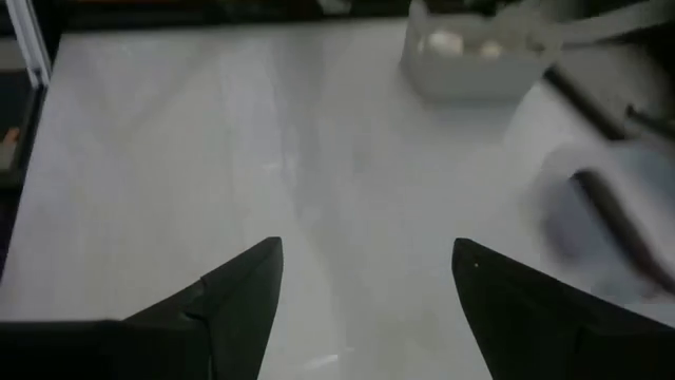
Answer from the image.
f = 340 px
### Find the left/right offset of the light grey basket at column 475, row 58 relative to the tips of the gripper. Roughly is fine.
161 mm right.

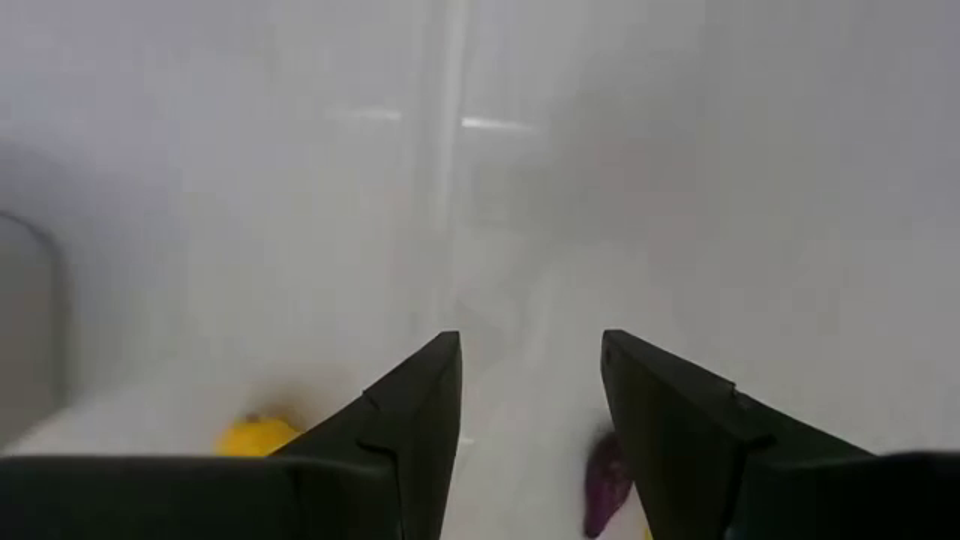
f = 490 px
### Find the left/right offset of the purple eggplant at column 603, row 480 relative to the tips of the gripper. Roughly is fine.
43 mm right.

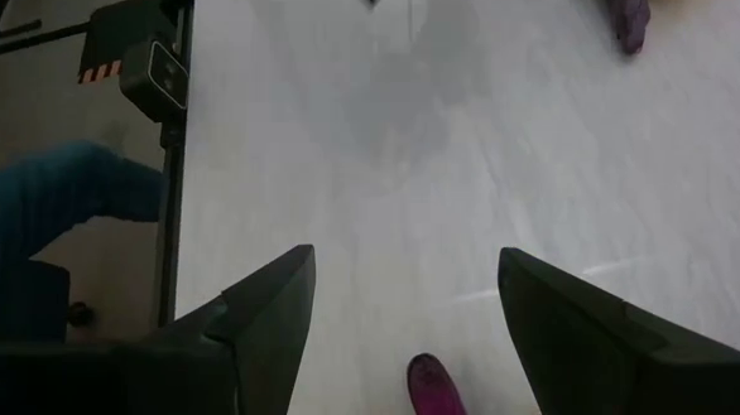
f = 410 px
### Find the left/right offset of the small eggplant at column 432, row 384 relative to the tips of the gripper. Roughly is fine.
19 mm right.

